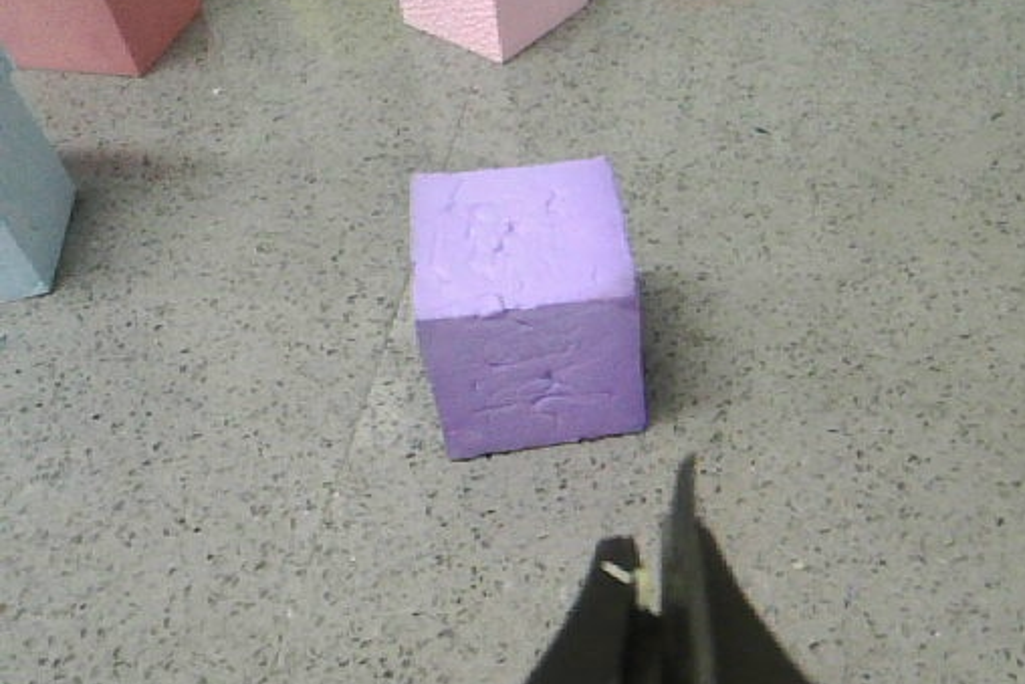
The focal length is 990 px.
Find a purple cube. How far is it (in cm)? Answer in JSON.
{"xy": [527, 309], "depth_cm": 25.4}
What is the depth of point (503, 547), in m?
0.273
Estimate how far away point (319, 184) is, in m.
0.384
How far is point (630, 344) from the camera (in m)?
0.269
